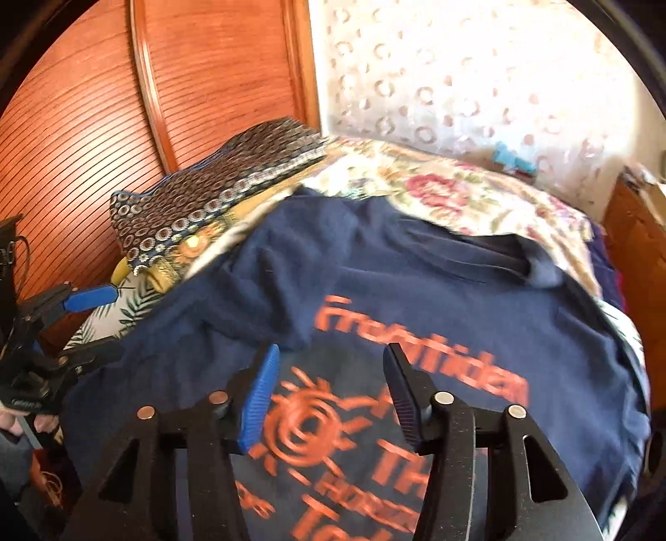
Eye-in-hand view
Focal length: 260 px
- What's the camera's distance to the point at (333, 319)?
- 16.0 centimetres
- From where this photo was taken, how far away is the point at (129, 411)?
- 11.4 centimetres
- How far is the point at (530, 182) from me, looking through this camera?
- 112.6 centimetres
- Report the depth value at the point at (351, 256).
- 19.7 centimetres
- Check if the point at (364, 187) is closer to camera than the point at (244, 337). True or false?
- false
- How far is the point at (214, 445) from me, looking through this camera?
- 5.2 centimetres
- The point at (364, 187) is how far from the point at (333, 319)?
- 73.9 centimetres
